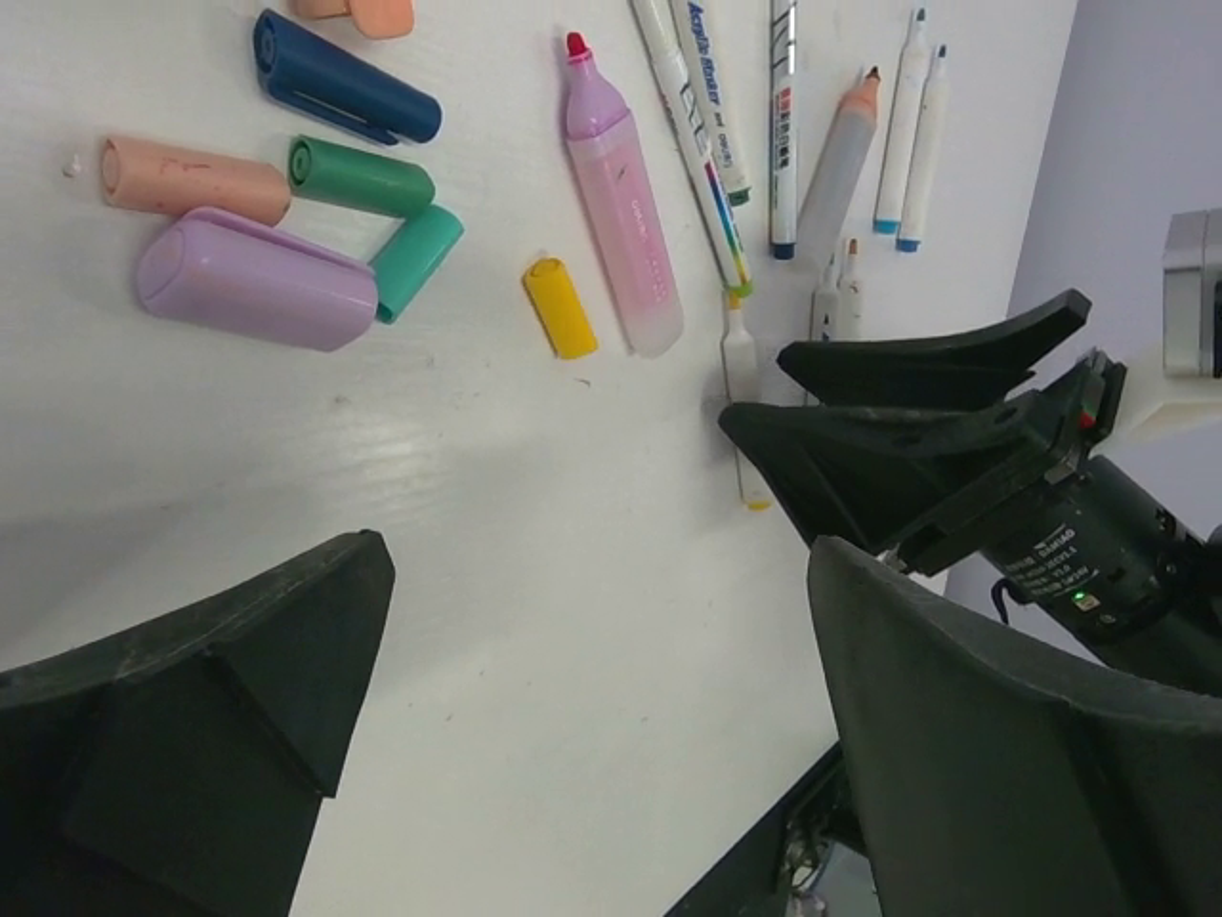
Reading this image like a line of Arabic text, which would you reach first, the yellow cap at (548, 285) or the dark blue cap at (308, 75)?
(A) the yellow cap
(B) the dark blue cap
A
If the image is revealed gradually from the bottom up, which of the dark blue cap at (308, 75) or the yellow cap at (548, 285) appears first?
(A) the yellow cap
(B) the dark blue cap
A
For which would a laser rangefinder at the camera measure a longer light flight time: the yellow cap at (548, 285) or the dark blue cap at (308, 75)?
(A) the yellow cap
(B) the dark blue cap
A
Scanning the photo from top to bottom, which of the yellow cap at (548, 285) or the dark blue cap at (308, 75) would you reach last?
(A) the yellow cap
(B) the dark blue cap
A
